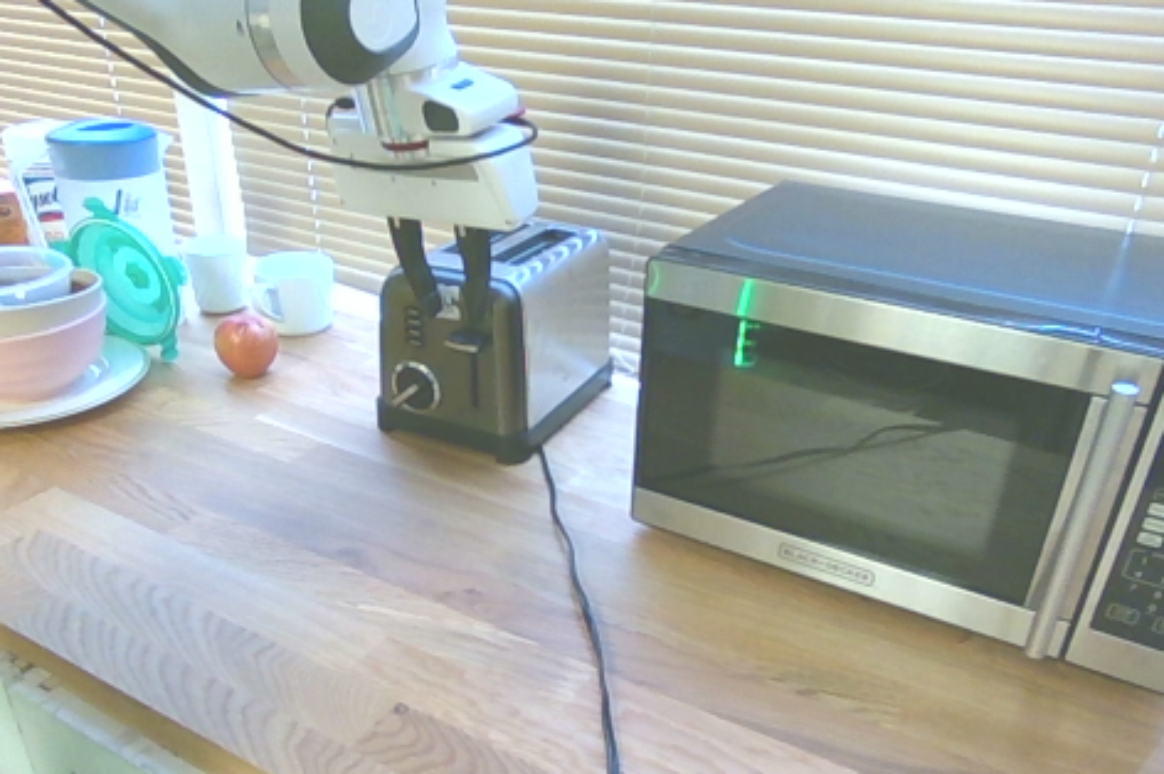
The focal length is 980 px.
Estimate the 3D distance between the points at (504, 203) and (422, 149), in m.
0.080
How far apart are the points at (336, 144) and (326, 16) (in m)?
0.212
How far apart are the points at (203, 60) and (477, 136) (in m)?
0.195
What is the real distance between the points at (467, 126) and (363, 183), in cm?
15.4
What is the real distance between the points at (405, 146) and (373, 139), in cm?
4.9
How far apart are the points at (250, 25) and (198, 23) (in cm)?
4.7
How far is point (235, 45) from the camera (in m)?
0.654
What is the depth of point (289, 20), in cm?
62.2
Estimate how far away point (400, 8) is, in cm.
65.8
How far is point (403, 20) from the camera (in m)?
0.662
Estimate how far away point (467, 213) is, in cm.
78.2
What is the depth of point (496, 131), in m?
0.732
